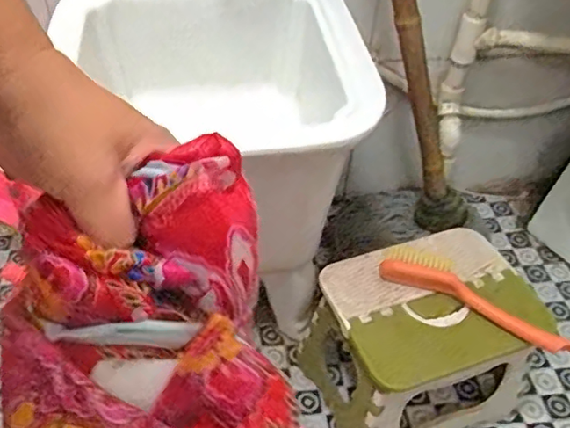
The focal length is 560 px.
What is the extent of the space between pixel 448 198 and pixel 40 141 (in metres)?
0.765

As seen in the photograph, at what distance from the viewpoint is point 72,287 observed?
0.729ft

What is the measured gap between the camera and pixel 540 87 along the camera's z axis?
0.955 metres

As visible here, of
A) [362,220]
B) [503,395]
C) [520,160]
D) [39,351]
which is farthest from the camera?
[520,160]

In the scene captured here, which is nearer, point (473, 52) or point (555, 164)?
point (473, 52)

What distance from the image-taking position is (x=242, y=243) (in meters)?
0.244

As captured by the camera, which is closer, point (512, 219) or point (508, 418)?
point (508, 418)

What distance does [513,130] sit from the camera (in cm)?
100.7

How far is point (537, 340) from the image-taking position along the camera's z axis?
63.4cm

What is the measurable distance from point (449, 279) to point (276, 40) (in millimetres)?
368

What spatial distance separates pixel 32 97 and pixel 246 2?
561mm

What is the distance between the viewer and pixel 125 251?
22.8 cm

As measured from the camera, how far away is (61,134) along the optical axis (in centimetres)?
22.1

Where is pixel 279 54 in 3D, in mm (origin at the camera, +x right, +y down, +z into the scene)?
(-8, -209, 745)

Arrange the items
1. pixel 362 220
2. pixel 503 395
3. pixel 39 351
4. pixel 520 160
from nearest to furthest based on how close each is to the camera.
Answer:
pixel 39 351 < pixel 503 395 < pixel 362 220 < pixel 520 160

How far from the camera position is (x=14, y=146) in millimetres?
228

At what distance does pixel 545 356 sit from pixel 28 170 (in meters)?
0.833

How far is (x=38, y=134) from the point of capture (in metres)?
0.220

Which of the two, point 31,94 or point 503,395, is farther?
point 503,395

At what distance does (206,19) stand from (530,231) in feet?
2.251

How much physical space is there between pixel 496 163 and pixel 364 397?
0.571m

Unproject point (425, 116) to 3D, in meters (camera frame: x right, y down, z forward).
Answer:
(0.190, -0.133, 0.791)

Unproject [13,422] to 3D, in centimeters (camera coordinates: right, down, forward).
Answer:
(-10.6, 8.1, 21.1)
